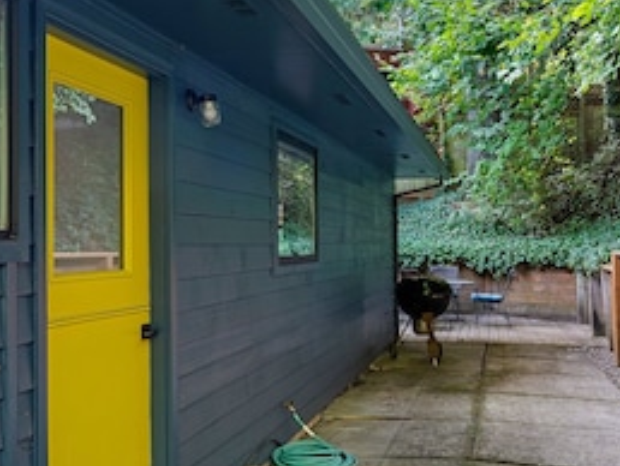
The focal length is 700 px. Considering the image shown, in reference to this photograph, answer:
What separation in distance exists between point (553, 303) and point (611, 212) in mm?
1804

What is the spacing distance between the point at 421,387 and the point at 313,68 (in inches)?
135

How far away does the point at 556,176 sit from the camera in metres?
12.4

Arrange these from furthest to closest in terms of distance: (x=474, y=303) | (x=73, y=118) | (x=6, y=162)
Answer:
(x=474, y=303) > (x=73, y=118) > (x=6, y=162)

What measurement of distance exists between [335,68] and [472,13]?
20.7ft

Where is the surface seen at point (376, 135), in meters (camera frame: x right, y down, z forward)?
(0.53, -0.80, 5.88)

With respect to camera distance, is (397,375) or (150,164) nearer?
(150,164)

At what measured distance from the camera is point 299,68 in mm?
3498

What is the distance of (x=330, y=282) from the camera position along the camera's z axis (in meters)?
5.66

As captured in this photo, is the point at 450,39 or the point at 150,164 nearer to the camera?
the point at 150,164

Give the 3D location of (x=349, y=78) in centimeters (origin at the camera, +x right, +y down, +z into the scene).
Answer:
(19, -81, 373)

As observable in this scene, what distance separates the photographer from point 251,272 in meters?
3.84

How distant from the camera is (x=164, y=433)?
284cm

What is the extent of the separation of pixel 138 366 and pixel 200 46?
1.41 metres

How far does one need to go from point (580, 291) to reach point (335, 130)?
7055mm

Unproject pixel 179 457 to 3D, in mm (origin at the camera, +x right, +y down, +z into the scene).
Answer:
(-564, 958, 2895)

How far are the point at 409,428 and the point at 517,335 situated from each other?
5047 millimetres

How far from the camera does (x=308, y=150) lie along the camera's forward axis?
510 cm

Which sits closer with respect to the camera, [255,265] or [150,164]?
[150,164]

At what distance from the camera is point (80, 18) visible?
2.32 m

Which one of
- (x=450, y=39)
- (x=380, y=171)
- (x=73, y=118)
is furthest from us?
(x=450, y=39)

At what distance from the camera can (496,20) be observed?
865cm

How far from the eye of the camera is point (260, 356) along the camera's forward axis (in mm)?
3978
